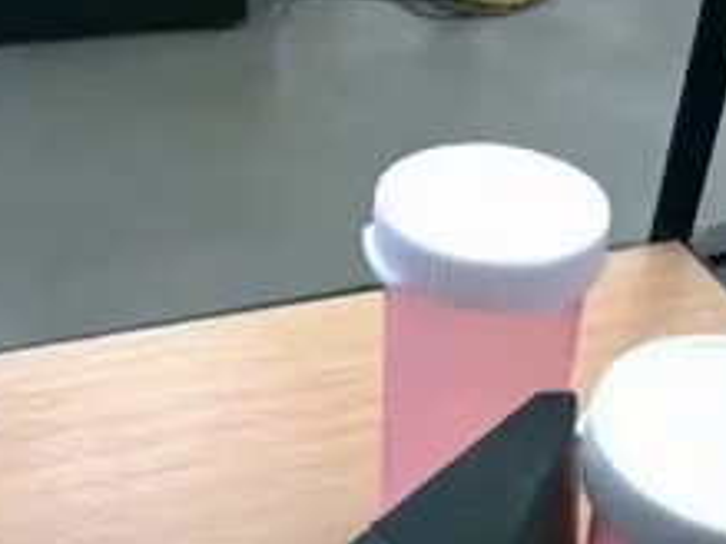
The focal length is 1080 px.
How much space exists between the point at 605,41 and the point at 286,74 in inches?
30.01

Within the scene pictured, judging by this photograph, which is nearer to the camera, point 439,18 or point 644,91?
point 644,91

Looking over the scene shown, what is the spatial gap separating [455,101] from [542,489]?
2.198 meters

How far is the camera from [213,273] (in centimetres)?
174.2

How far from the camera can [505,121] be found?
2.166m

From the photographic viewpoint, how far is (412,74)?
2323mm

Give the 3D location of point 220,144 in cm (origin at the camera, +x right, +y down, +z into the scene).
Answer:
(-24.5, -23.4, 207.4)

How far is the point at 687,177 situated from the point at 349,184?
1.749 m

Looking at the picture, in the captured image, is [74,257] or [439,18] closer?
[74,257]

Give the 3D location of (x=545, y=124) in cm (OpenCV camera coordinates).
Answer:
(37.3, -30.2, 217.1)

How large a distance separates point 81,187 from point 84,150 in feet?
0.419

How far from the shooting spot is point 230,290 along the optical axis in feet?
5.596

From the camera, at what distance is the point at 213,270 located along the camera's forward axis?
175.0 centimetres

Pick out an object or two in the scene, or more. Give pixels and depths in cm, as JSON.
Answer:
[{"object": "pale pink bottle", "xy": [697, 489], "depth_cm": 8.0}]

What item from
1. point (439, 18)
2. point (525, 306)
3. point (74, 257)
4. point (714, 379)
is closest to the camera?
point (714, 379)

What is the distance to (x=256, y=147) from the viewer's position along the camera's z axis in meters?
2.064

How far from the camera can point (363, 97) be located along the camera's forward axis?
87.73 inches

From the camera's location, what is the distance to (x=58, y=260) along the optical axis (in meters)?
1.767
